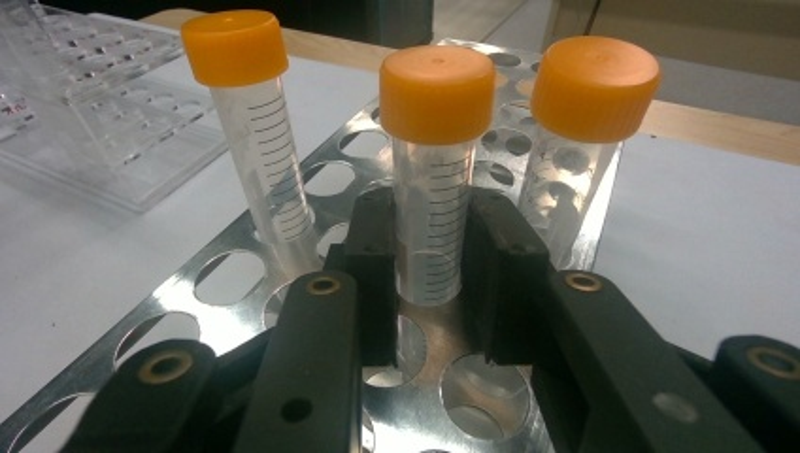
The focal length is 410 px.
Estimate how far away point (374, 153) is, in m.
0.15
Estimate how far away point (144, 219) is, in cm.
23.3
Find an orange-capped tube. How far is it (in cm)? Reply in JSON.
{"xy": [436, 78], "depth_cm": 6.3}
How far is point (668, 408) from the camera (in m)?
0.05
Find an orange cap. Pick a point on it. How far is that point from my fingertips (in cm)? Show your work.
Where the fingertips would meet: pixel (432, 250), depth ~ 11.2 cm
Orange cap: pixel (231, 38), depth ~ 8.3 cm
Ahead = object depth - fingertip depth = 8.3 - 11.2 = -2.9 cm
Right of the fingertips ~ -4.3 cm
Down from the fingertips ~ -4.5 cm
Total distance = sqrt(ahead**2 + right**2 + down**2) = sqrt((-2.9)**2 + (-4.3)**2 + (-4.5)**2) = 6.9 cm
